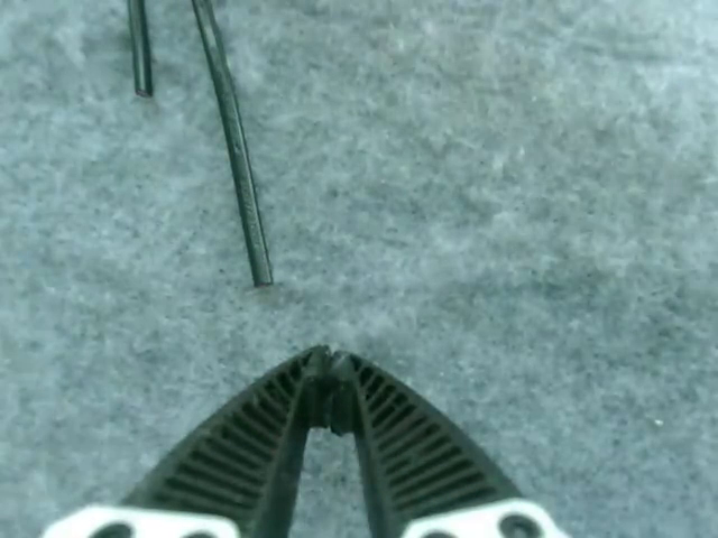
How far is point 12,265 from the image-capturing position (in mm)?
139

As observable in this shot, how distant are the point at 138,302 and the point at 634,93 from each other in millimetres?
160

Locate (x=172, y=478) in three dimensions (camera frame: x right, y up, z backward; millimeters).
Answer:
(-32, -34, -82)

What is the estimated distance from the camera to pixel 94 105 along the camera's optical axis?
147 mm

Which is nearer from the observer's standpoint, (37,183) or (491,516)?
(491,516)

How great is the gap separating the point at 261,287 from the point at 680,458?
12.7cm

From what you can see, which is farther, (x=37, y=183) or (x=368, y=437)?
(x=37, y=183)

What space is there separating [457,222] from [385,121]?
3.7 centimetres

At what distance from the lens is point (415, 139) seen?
0.151 metres

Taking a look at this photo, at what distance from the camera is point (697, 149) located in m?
0.156

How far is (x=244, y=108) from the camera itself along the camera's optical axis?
0.149 meters

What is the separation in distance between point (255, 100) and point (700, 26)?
0.476 ft

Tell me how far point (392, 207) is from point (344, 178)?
0.053 feet

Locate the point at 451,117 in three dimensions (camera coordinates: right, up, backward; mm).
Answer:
(24, 46, -153)

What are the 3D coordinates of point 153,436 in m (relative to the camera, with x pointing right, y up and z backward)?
(-0.058, -0.044, -0.135)

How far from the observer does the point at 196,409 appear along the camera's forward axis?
137 mm

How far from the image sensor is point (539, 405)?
0.142 meters

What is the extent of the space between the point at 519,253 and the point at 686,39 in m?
0.092

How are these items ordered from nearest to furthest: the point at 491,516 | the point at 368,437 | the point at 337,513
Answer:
the point at 491,516
the point at 368,437
the point at 337,513

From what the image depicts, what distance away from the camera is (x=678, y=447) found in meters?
0.143

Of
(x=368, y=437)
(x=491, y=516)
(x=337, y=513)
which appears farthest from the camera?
(x=337, y=513)

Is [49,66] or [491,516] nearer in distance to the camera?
[491,516]

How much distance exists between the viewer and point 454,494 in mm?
82
